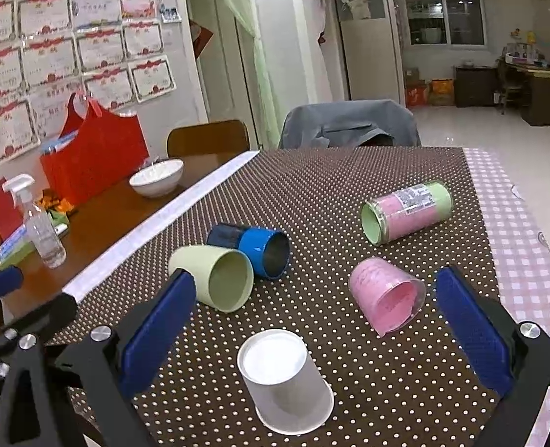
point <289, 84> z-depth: 8 ft
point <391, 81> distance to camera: 11 ft
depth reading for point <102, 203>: 3 ft
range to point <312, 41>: 7 ft
